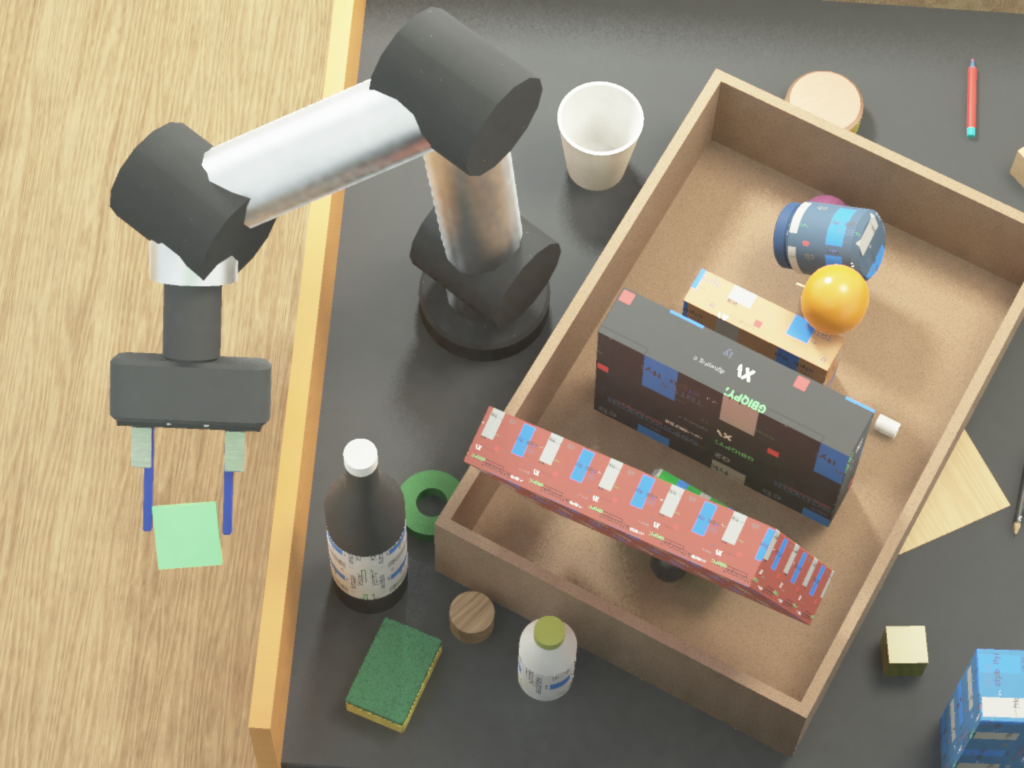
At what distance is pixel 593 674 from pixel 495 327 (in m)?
0.382

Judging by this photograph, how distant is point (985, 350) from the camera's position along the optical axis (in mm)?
2680

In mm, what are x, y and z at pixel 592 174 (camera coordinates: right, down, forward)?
(86, -224, 2718)

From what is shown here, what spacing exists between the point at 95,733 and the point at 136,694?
0.075 metres

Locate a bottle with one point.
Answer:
(547, 658)

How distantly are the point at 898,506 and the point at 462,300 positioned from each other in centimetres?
49.2

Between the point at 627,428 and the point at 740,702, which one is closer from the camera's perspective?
the point at 740,702

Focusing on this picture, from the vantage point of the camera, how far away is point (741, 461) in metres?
2.555

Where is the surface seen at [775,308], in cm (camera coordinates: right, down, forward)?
(26.9, -7.7, 259.5)

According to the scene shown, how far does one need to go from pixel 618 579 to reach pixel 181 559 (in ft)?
1.479

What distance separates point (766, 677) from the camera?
2514 mm

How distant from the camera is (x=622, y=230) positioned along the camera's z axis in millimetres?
2601

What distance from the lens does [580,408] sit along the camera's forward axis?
2.641 meters

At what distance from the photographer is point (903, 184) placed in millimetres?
2668

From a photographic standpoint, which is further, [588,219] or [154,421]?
[588,219]

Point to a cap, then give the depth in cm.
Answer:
(887,426), 262.1 cm

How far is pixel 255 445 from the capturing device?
3.566 m

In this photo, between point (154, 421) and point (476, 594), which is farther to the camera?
point (476, 594)

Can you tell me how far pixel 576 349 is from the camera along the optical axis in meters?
2.640
